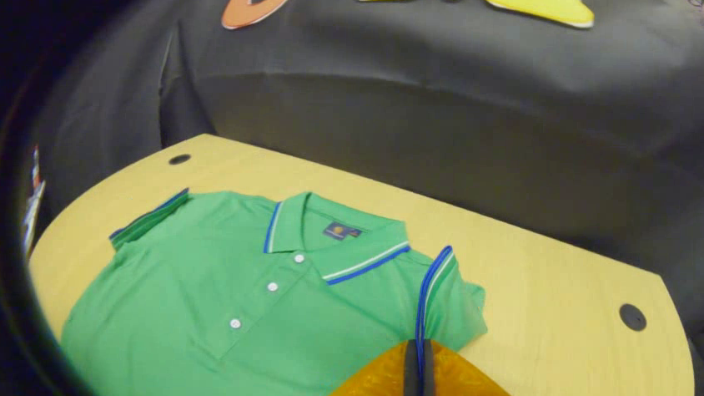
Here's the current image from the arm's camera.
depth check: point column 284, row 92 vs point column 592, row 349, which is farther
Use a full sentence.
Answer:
Out of point column 284, row 92 and point column 592, row 349, the one further from the camera is point column 284, row 92.
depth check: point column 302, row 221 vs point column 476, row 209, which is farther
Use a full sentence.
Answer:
Out of point column 302, row 221 and point column 476, row 209, the one further from the camera is point column 476, row 209.
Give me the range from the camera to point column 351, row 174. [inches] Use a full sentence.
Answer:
In camera coordinates, point column 351, row 174 has a depth of 18.7 inches.
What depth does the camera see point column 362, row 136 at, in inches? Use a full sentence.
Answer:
By my estimate, point column 362, row 136 is 16.9 inches from the camera.
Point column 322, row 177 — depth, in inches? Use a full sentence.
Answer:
In this image, the depth of point column 322, row 177 is roughly 18.0 inches.
